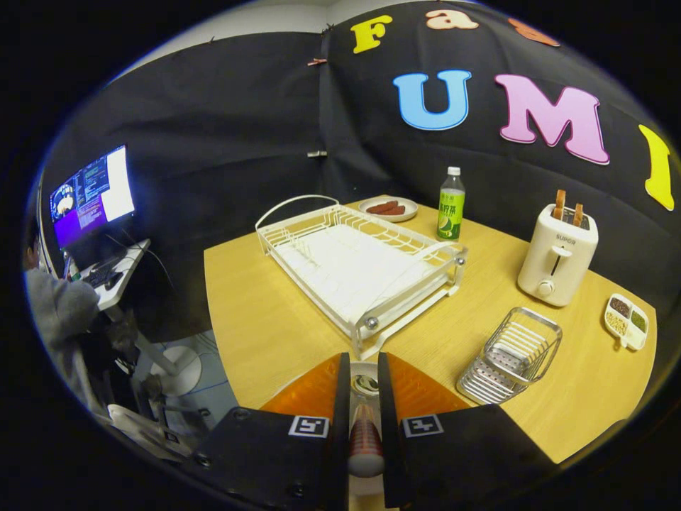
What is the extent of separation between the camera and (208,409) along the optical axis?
620 mm

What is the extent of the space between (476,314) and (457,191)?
31.3 centimetres

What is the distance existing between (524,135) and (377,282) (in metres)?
0.636

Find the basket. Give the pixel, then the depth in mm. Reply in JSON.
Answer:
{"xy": [513, 355], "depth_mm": 222}

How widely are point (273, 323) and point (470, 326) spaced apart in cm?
31.3

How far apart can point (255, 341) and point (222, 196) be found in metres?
0.853

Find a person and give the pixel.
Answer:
[59, 309]

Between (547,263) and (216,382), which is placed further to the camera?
(216,382)

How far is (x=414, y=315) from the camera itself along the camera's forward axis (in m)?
0.315

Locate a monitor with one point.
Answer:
[92, 195]

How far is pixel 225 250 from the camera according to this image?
0.662 meters

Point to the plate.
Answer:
(367, 369)

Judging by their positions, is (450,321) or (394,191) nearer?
(450,321)

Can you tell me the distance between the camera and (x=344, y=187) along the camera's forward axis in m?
1.130

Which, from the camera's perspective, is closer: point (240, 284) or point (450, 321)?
point (450, 321)

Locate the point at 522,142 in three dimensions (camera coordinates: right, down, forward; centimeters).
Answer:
(50.0, -38.7, 42.9)

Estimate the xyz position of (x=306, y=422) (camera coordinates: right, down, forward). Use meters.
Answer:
(-0.014, 0.066, 0.060)

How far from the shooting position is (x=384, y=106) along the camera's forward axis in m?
0.743

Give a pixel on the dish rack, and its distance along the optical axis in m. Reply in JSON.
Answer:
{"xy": [360, 266], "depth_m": 0.462}

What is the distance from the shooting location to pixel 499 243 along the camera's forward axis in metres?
0.512

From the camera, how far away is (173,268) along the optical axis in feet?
2.952

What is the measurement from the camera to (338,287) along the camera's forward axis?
0.411 metres

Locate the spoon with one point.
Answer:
(365,433)
